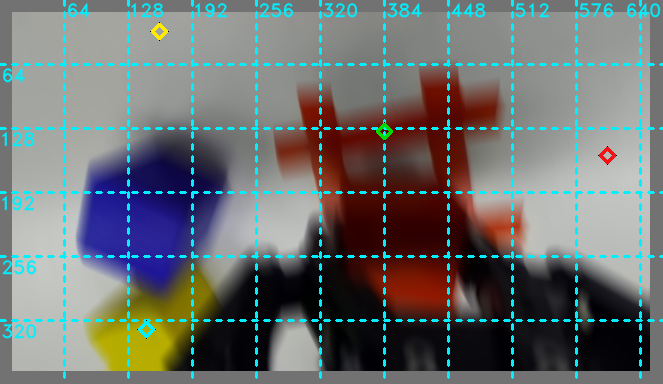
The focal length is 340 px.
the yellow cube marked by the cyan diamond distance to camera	18.6 centimetres
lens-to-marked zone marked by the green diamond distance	18.2 centimetres
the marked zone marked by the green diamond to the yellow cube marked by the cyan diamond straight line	16.8 centimetres
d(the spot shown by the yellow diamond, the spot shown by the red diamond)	23.9 centimetres
